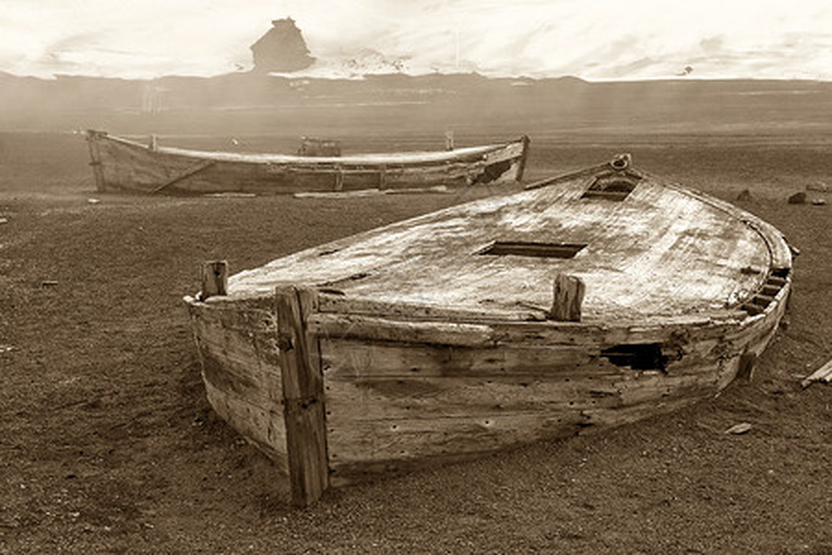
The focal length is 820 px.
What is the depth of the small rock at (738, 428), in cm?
686.7
